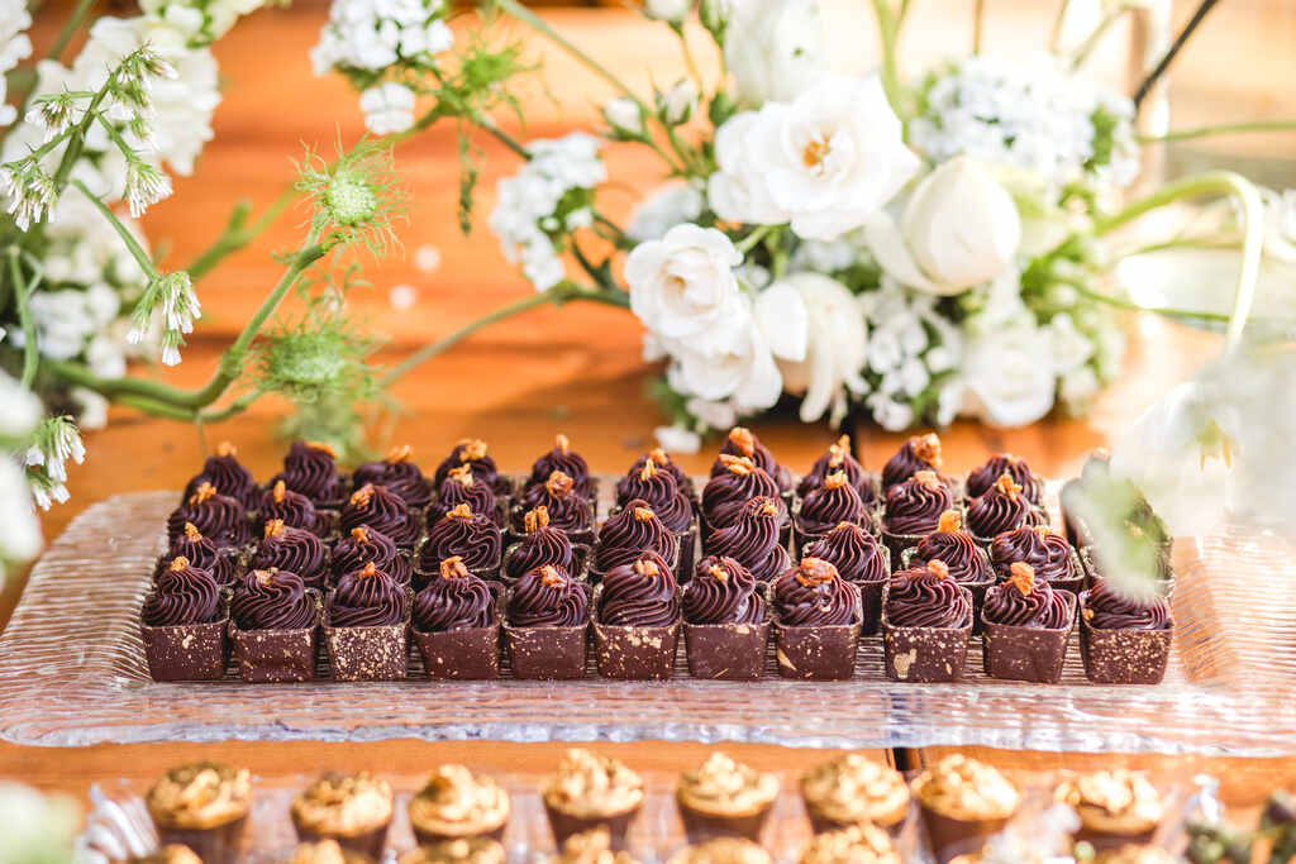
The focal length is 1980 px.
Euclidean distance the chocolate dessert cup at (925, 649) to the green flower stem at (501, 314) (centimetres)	27.6
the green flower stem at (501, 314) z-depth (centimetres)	83.7
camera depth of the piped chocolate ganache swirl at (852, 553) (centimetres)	67.1
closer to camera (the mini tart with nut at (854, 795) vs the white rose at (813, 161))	mini tart with nut
